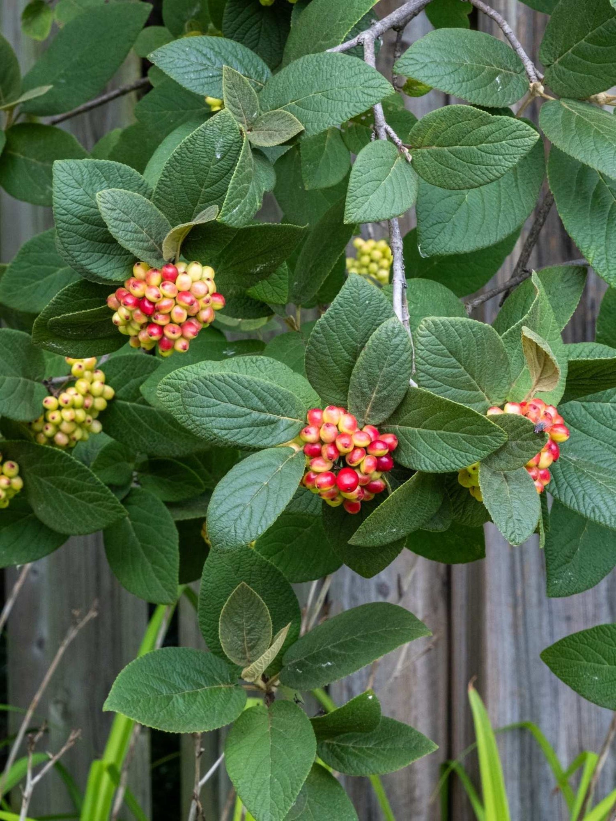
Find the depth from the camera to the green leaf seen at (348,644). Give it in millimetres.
It's roughly 817 millimetres from the lens.
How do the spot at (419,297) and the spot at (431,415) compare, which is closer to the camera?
Going with the spot at (431,415).
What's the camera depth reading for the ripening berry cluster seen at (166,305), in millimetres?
Close to 718 millimetres.
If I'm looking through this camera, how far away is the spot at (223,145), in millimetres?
Estimated at 717 millimetres.
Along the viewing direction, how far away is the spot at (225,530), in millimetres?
The spot at (225,530) sits about 653 millimetres away.
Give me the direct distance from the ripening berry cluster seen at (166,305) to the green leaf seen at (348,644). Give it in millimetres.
Close to 267 millimetres.
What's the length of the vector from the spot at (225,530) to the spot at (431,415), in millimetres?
Approximately 128 millimetres.
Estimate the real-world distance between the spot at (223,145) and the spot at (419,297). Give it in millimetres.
That's roughly 170 millimetres.
